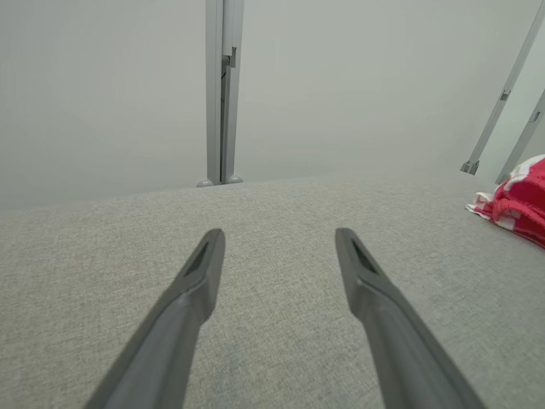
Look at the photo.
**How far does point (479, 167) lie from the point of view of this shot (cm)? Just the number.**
98.9

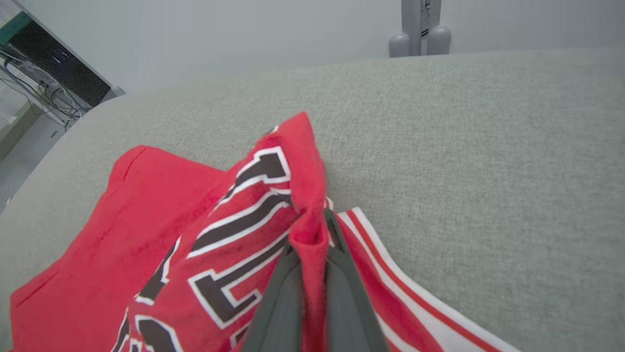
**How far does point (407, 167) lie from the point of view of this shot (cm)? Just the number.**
16.2

